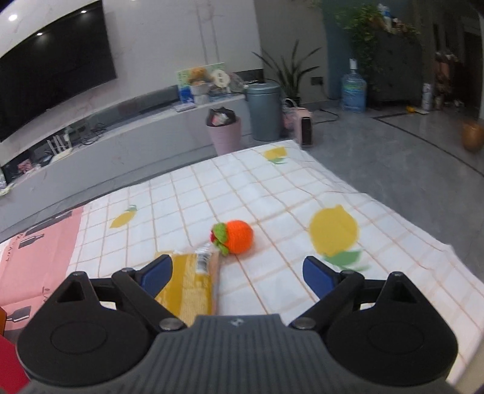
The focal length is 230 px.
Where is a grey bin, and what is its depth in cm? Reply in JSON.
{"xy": [263, 111], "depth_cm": 144.0}
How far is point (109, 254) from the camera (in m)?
0.302
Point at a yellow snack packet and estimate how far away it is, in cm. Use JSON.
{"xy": [189, 285], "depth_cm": 22.2}
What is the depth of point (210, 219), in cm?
33.9
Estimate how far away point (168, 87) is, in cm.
152.7
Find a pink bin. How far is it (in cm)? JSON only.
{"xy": [225, 133], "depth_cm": 126.6}
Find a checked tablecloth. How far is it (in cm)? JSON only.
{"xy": [272, 193], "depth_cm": 36.6}
